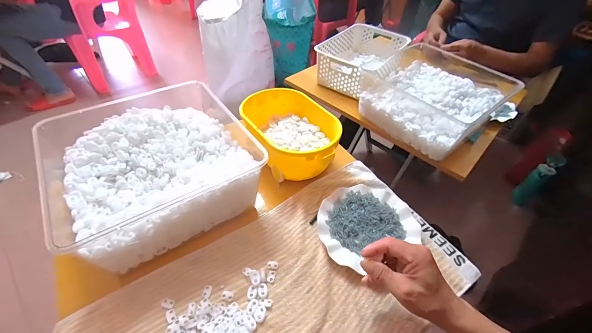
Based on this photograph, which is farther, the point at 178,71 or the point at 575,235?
the point at 178,71

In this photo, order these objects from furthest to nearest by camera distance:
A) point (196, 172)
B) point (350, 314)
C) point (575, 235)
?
point (575, 235) → point (196, 172) → point (350, 314)

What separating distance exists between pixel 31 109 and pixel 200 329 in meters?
2.109

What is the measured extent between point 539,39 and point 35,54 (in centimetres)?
244.3

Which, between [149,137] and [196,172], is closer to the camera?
[196,172]

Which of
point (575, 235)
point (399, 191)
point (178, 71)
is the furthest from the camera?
point (178, 71)

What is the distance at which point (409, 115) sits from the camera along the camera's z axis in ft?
2.224

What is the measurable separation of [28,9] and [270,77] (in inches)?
53.46

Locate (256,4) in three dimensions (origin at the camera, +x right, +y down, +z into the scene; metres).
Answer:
(-0.174, -0.721, 1.237)

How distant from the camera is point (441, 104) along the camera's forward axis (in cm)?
72.0

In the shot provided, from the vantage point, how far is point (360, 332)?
15.92 inches

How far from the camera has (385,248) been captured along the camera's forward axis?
366mm

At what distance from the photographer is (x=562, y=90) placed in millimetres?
1284

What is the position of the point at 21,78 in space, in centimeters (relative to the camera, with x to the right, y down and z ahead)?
(-169.1, -54.4, 171.0)

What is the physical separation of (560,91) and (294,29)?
4.173ft

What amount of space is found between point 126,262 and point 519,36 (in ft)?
4.654

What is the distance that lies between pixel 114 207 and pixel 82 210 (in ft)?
0.131

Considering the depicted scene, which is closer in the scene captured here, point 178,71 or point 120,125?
point 120,125

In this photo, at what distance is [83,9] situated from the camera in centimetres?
146.9

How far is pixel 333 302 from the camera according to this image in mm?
429

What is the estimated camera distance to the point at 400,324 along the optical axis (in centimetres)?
40.7

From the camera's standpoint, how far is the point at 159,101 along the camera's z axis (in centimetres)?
175.4

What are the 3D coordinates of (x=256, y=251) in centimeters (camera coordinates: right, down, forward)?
(-7.0, 14.9, 48.3)
